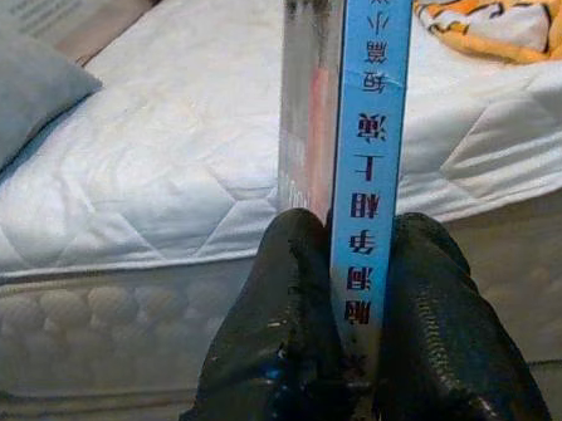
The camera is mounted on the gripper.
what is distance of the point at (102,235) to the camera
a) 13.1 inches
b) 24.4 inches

b) 24.4 inches

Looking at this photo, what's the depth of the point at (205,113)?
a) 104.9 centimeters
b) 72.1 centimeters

b) 72.1 centimeters

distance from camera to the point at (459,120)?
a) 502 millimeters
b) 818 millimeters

a) 502 millimeters

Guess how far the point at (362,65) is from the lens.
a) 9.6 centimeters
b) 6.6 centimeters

b) 6.6 centimeters

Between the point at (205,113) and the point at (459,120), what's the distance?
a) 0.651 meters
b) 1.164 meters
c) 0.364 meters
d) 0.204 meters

c) 0.364 meters

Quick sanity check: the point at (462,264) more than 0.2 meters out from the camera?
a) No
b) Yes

a) No

